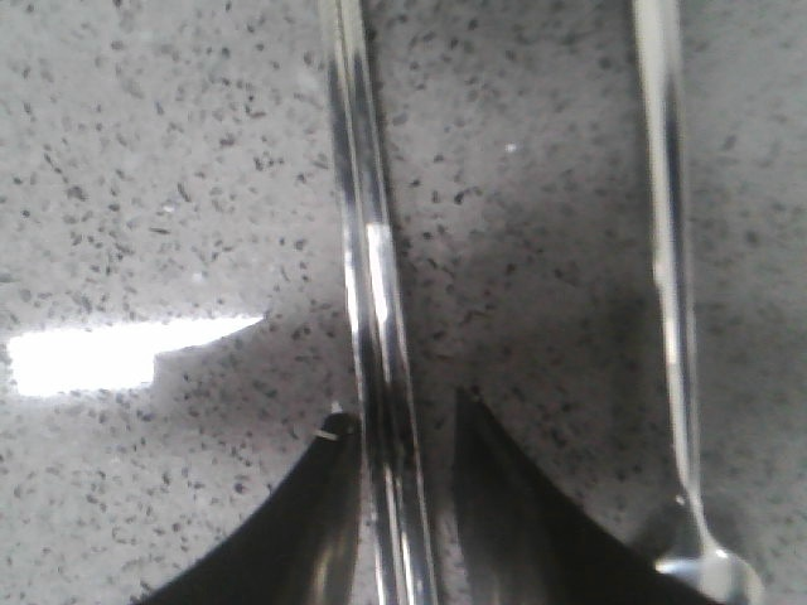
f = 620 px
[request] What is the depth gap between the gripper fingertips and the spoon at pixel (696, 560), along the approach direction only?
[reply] 1.2 cm
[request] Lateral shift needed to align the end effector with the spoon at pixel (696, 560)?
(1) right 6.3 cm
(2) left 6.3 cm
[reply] 1
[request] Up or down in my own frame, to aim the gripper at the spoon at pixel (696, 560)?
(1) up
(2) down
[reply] 2
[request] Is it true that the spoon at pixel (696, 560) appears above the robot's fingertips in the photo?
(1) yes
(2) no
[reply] 2
